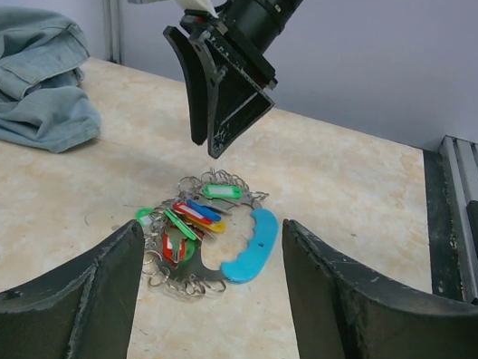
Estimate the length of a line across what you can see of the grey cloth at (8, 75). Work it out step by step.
Actual span ≈ 19.6 cm
Endpoints: (8, 7), (8, 140)
Span in pixels = 140 - 7 = 133 px
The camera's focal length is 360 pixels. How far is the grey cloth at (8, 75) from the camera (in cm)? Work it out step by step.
Distance = focal length · actual span / span in pixels = 360 · 19.6 / 133 = 53.1 cm
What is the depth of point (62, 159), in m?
0.476
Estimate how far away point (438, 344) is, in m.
0.049
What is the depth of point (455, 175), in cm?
54.3
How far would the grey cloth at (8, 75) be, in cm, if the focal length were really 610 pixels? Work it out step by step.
Distance = focal length · actual span / span in pixels = 610 · 19.6 / 133 = 89.9 cm
